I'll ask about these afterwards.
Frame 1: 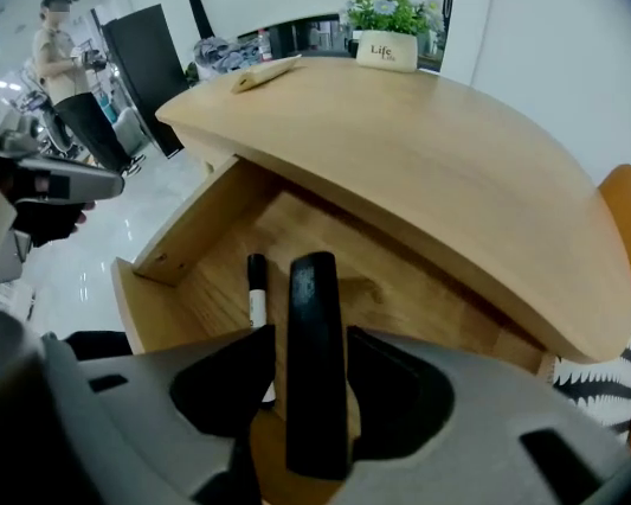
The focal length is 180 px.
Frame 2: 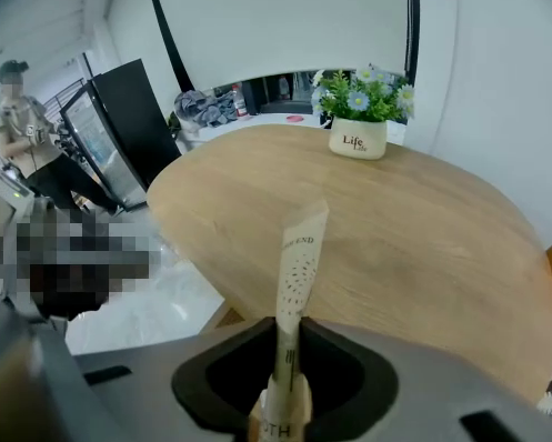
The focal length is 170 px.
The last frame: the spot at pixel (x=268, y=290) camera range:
169 millimeters
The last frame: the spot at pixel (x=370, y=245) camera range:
183 millimeters
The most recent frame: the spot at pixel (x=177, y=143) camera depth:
1475 millimeters
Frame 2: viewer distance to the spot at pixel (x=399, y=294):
137 millimeters
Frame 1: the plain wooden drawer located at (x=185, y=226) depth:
162 millimeters
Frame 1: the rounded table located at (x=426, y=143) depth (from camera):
100 millimeters
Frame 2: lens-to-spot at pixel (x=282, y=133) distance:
490 millimeters
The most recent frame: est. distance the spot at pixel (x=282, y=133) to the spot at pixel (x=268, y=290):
470 millimeters
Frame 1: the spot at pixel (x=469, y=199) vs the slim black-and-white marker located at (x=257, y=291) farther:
the slim black-and-white marker located at (x=257, y=291)
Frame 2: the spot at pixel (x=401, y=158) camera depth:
313 millimeters
